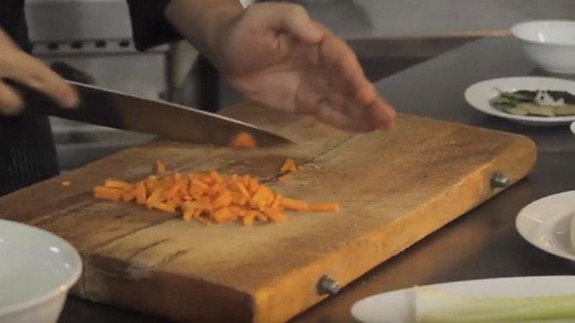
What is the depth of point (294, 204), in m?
1.222
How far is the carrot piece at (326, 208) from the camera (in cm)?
122.2
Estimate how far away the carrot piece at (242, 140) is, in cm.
137.3
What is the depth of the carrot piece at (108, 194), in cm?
125.5
